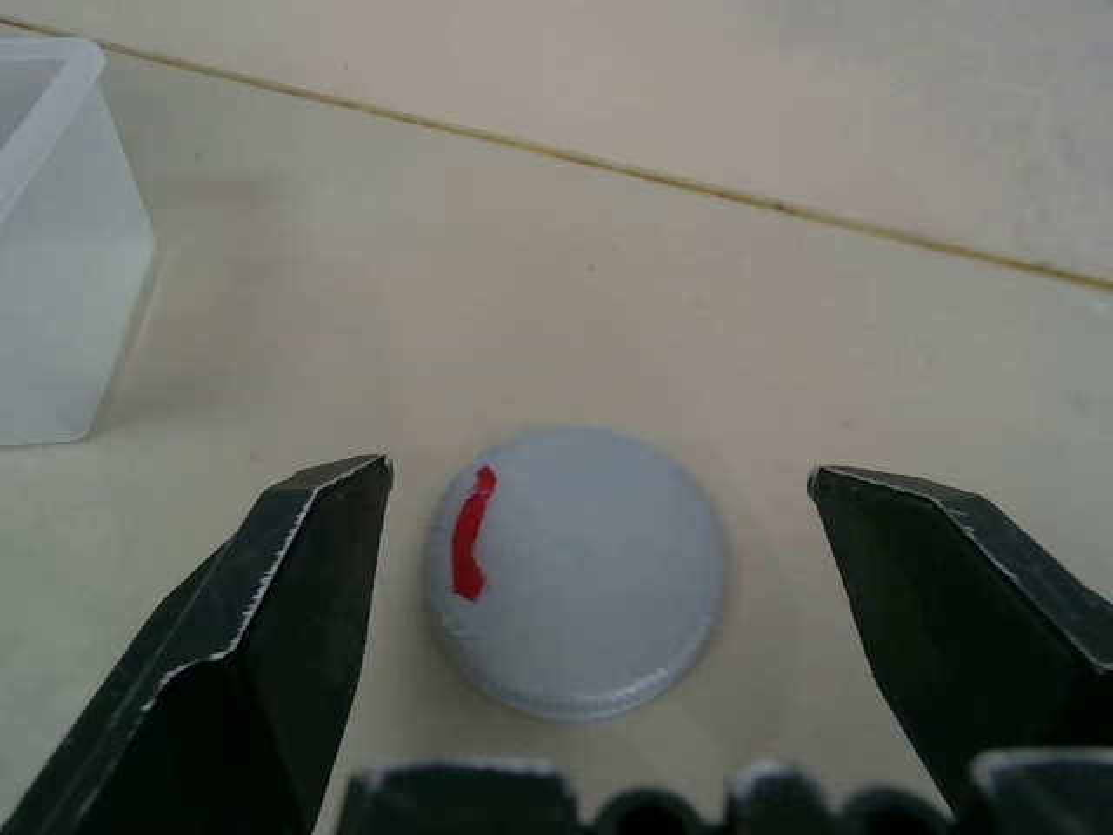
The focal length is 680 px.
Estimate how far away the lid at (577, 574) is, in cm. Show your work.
Actual span: about 5.2 cm
Edge pixels: (425, 574), (726, 574)
Span in the image = 726 - 425 = 301 px
Distance from the camera = focal length * actual span / span in the image = 680 * 5.2 / 301 = 11.7 cm
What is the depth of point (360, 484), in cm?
8.7
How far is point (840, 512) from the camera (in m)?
0.095
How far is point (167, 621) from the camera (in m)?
0.060
